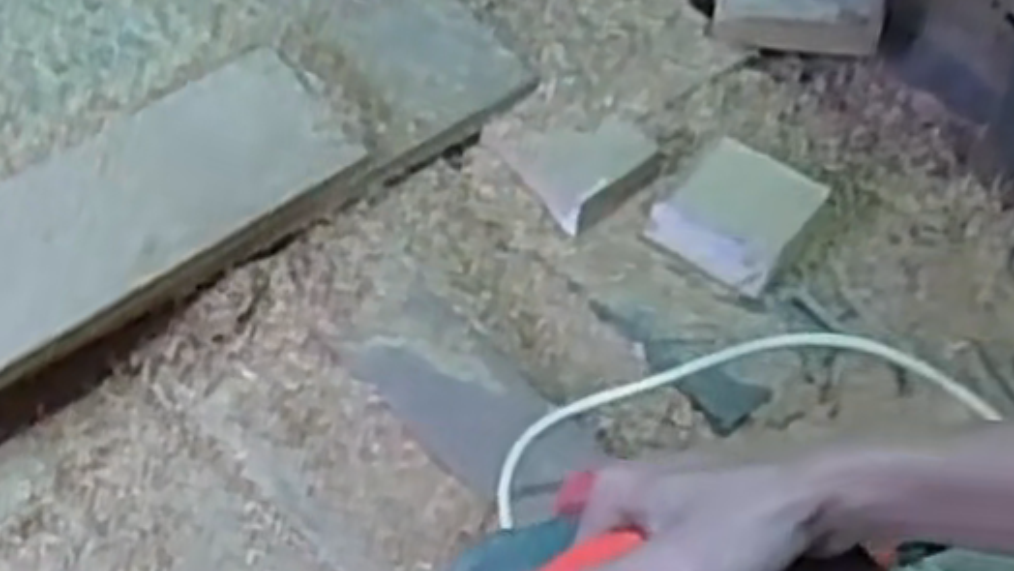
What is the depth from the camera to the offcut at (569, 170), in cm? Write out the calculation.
Edge pixels: (542, 205), (639, 127)
Physical size across the view ≈ 7.8 cm
Size in pixels = √((639 − 542)² + (205 − 127)²) = 124 px
Focal length ≈ 1440 px
Depth = focal length × physical size / size in pixels = 1440 × 7.8 / 124 = 90.6 cm
